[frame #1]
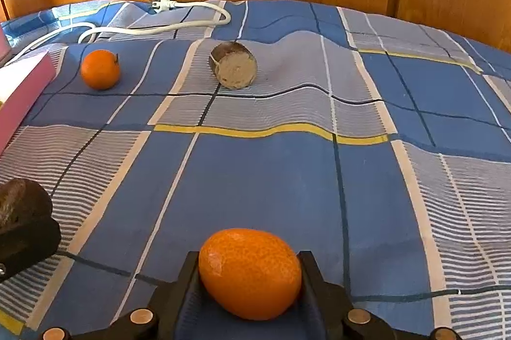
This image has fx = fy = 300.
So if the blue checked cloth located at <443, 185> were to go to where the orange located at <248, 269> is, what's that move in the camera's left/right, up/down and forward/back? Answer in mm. left: 116 mm, down: 26 mm, back: 56 mm
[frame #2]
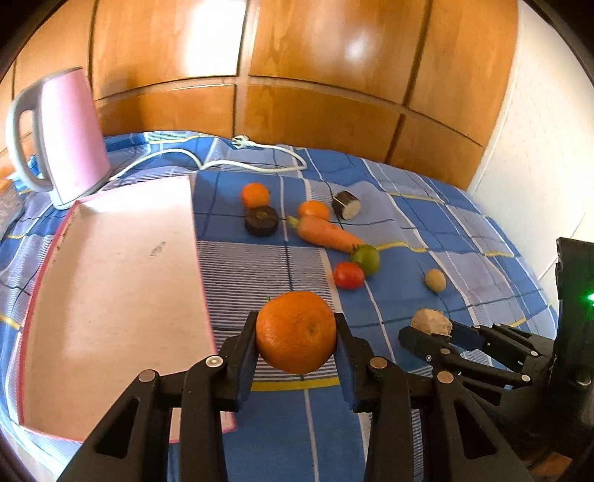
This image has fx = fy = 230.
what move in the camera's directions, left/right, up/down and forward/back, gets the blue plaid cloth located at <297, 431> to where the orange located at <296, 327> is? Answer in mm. left: 2 mm, up: 86 mm, back: 26 mm
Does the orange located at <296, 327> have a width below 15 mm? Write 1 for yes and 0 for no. 0
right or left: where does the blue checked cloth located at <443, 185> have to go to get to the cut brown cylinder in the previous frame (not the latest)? left
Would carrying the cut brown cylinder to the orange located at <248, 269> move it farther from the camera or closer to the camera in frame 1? closer
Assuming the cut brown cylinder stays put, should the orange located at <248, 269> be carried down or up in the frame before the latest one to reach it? up
